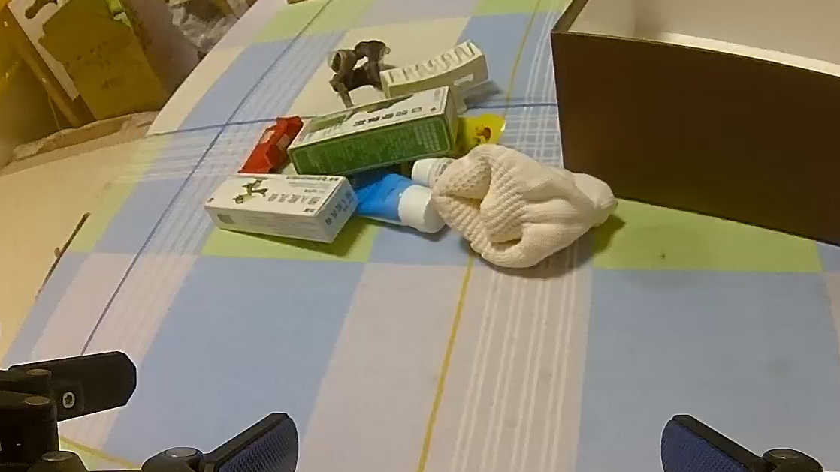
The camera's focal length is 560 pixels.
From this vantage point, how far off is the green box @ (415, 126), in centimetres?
Close to 36.7 centimetres.
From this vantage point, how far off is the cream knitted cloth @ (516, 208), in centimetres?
Close to 32.0 centimetres.
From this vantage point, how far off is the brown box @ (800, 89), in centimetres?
Close to 24.7 centimetres.
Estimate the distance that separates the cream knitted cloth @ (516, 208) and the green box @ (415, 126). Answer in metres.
Best guess: 0.101 metres.
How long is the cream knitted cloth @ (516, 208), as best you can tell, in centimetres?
It measures roughly 9.4 centimetres.
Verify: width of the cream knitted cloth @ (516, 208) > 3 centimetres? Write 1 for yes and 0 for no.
1
